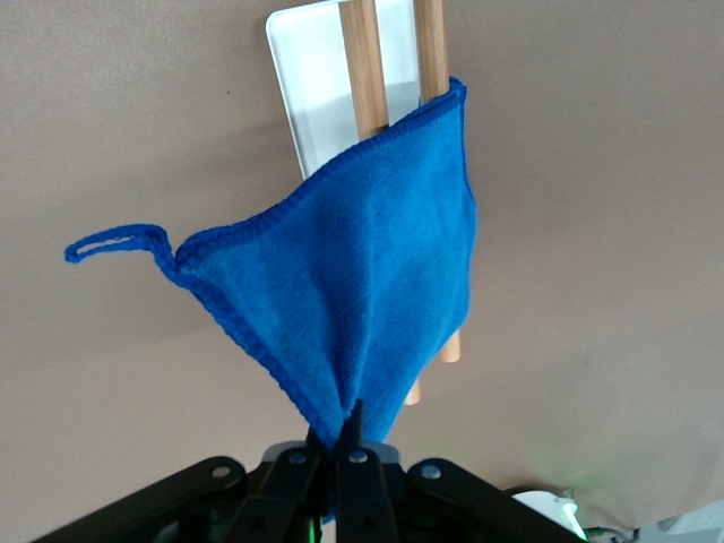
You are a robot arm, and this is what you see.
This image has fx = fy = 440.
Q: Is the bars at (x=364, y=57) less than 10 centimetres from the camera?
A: No.
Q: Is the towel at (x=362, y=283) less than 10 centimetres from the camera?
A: No.
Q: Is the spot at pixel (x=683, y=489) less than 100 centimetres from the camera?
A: Yes.
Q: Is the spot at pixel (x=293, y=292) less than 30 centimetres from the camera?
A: Yes.
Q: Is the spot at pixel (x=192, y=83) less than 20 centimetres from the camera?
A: No.
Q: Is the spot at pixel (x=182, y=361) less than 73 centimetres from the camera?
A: Yes.
